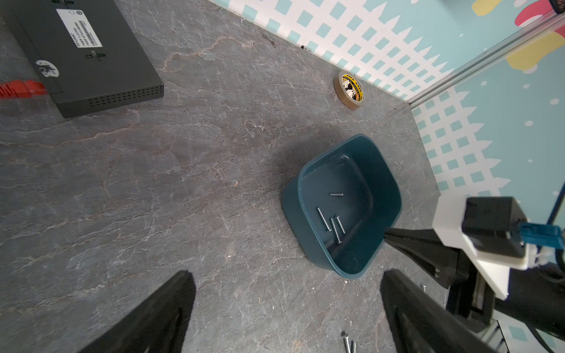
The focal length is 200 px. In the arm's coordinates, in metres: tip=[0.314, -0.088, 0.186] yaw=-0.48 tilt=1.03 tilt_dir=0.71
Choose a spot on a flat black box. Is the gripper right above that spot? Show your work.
Flat black box: at (82, 55)
Where the gripper would land: (207, 276)
Gap right in the picture ~ -0.165 m
Gap up in the picture ~ 0.195 m
Picture right, in the arm's axes = (cos(yaw), sin(yaw)) = (cos(-0.48), sin(-0.48)) = (0.887, -0.462)
Picture up, in the arm's axes = (-sin(yaw), cos(yaw)) = (0.462, 0.887)
Move = gap right * picture right + gap up * picture up = -0.165 * (0.887, -0.462) + 0.195 * (0.462, 0.887) = (-0.056, 0.249) m
New position = tip + move = (0.314, -0.088) + (-0.056, 0.249) = (0.258, 0.161) m
Length of the move = sqrt((-0.056)**2 + 0.249**2) = 0.255 m
Lined up (within 0.02 m)? 0.255 >= 0.02, so no
